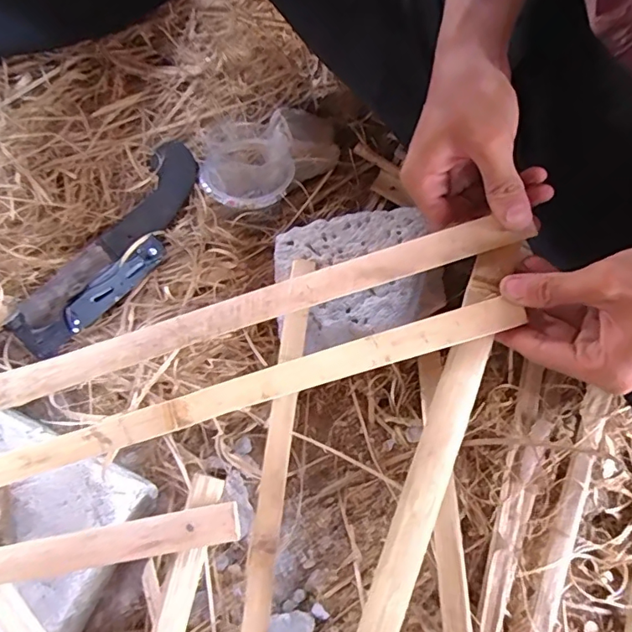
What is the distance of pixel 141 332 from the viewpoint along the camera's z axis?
35.2 cm

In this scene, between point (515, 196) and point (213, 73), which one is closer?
point (515, 196)

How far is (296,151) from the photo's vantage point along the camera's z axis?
0.530m

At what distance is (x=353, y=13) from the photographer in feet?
1.459

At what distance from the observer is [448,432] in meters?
0.324

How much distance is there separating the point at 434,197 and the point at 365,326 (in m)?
0.136

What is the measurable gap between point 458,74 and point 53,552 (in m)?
0.409

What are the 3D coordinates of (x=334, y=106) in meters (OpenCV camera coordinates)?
(0.022, -0.244, 0.591)

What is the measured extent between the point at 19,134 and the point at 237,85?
0.238m

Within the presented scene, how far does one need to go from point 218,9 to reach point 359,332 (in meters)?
0.405

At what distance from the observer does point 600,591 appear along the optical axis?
0.430m

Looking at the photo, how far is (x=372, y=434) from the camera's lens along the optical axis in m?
0.496

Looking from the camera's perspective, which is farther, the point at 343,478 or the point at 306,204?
the point at 306,204

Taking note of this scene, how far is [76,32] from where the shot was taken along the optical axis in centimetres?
57.2

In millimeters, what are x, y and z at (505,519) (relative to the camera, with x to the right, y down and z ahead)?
(162, 173, 439)

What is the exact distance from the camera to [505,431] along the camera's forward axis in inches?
18.39

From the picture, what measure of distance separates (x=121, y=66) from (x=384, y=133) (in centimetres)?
29.7

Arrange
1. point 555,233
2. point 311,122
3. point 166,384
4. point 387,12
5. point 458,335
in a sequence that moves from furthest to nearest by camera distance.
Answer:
point 311,122 → point 166,384 → point 387,12 → point 555,233 → point 458,335

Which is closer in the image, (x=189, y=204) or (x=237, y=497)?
(x=237, y=497)

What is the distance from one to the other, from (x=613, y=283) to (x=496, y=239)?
0.079m

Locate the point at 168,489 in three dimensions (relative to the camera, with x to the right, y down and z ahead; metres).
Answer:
(-0.138, 0.162, 0.475)

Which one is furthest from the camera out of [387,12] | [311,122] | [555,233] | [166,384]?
[311,122]

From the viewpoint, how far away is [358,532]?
1.517ft
